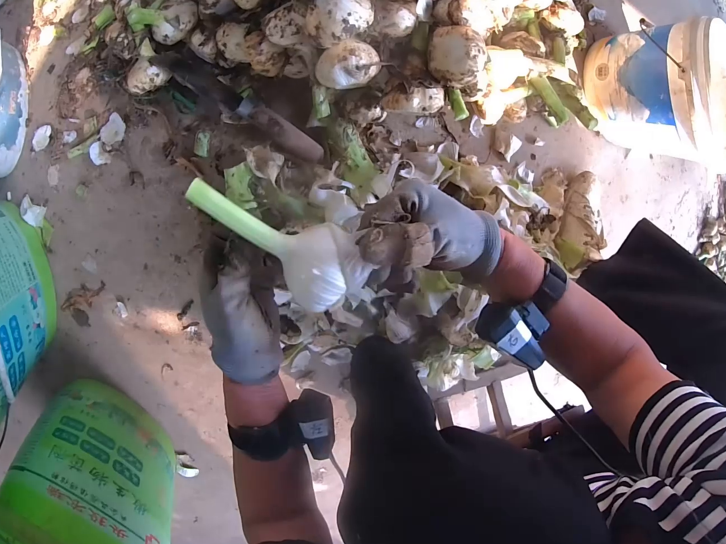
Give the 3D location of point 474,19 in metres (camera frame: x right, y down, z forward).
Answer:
(0.093, -0.233, 0.240)

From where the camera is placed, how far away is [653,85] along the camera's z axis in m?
0.303

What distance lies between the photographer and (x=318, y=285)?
9.49 inches

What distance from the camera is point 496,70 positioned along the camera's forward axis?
1.006ft

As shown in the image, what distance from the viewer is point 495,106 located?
1.165 feet

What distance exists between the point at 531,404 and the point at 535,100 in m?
0.632

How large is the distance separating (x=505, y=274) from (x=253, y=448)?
0.272 meters

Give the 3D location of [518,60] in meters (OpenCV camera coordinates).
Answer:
(0.164, -0.237, 0.299)

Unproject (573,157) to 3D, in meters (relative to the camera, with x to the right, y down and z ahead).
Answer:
(0.360, -0.200, 0.490)

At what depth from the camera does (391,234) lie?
0.221 meters

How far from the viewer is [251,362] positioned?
0.262m

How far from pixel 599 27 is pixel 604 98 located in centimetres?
17.6

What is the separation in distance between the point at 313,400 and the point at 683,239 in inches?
42.14

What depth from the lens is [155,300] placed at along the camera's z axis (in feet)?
1.359

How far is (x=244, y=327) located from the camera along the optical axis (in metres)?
0.251

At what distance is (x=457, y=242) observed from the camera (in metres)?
0.232

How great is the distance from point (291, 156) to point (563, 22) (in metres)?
0.404

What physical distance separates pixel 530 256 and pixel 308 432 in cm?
24.8
